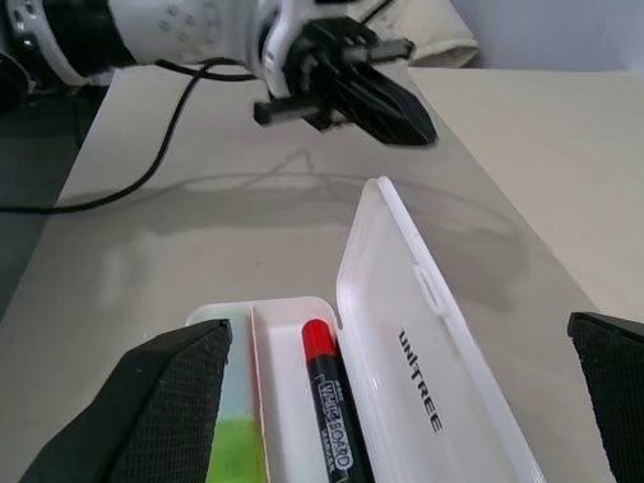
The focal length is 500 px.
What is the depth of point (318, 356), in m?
0.28
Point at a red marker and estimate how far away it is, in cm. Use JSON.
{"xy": [332, 422], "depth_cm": 25.0}
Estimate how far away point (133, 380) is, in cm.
6.9
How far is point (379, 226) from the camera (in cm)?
24.8
